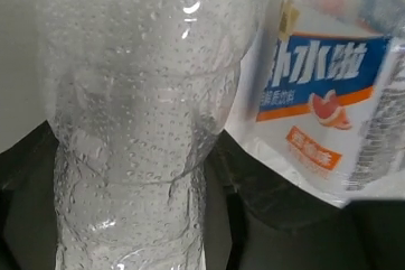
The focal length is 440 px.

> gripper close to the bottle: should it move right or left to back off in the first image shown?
left
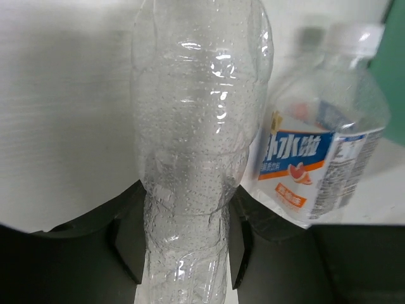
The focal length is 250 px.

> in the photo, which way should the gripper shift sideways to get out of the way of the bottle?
left
